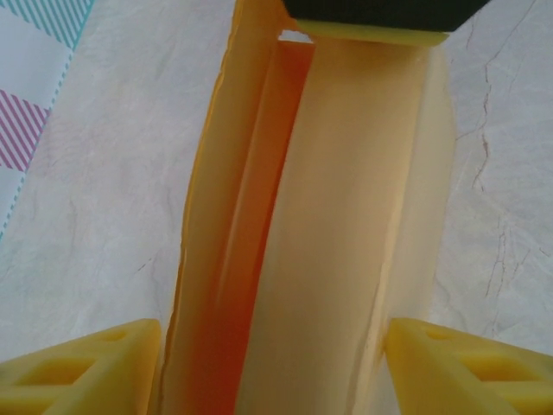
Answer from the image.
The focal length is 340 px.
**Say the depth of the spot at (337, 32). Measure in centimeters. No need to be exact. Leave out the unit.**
8

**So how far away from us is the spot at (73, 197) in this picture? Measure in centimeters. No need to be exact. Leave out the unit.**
35

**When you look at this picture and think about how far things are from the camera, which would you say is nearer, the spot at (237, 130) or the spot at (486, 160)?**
spot at (237, 130)

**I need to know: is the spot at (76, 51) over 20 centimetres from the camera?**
yep

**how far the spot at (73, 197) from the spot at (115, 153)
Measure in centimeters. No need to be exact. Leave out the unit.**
7

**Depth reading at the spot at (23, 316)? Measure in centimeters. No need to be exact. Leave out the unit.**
35

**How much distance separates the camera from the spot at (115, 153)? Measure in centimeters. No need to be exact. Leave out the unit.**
33

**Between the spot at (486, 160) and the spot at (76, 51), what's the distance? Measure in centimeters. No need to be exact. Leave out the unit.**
47

